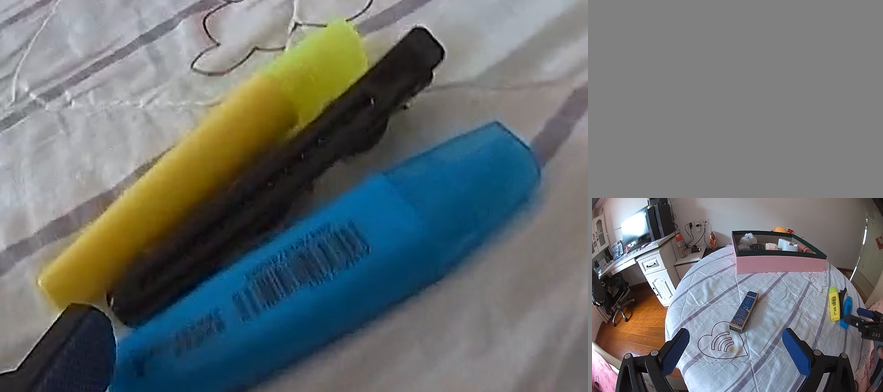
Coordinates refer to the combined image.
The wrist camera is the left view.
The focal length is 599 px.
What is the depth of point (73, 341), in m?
0.093
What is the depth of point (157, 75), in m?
0.184
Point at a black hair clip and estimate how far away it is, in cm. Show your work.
Location: (294, 177)
Edges: (259, 157), (299, 204)
Span in the image = √((299 - 259)² + (204 - 157)²) = 62 px
Actual span ≈ 1.4 cm
Depth = focal length × actual span / span in the image = 599 × 1.4 / 62 = 13.5 cm
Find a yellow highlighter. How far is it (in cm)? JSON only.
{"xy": [215, 168], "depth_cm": 13.5}
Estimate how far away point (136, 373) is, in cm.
10.8
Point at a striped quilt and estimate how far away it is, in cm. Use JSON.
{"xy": [564, 80], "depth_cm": 15.4}
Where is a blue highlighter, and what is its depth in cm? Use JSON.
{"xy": [331, 274], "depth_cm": 11.3}
